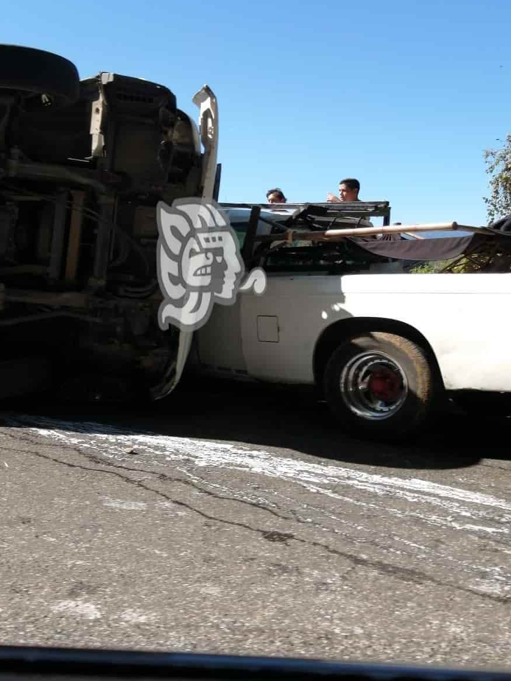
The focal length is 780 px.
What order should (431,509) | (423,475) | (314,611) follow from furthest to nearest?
(423,475)
(431,509)
(314,611)

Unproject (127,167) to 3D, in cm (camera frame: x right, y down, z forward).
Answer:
(-102, -138, 622)

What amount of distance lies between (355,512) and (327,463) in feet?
3.49

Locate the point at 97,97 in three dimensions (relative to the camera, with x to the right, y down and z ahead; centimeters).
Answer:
(-122, -188, 602)

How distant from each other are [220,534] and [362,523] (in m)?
0.73

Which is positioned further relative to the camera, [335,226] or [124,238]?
[335,226]

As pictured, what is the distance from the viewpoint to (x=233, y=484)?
14.5 feet

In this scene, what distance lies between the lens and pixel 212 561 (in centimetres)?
325

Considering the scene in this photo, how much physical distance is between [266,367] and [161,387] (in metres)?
0.86

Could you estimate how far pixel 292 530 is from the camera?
12.1 ft

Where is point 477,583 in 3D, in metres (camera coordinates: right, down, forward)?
(0.89, 0.97, 3.11)

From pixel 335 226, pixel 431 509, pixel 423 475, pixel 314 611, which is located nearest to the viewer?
pixel 314 611

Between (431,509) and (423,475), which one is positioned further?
(423,475)

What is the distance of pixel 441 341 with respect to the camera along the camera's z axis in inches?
210

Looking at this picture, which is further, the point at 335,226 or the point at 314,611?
the point at 335,226

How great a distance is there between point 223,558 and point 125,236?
3.70 metres

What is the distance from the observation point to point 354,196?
8873 millimetres

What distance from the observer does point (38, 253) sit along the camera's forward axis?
6.33 m

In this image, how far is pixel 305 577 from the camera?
3110mm

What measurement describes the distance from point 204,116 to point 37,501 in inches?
131

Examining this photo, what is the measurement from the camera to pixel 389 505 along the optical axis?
164 inches

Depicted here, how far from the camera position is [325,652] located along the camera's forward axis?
246cm

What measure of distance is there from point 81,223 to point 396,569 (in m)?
4.09
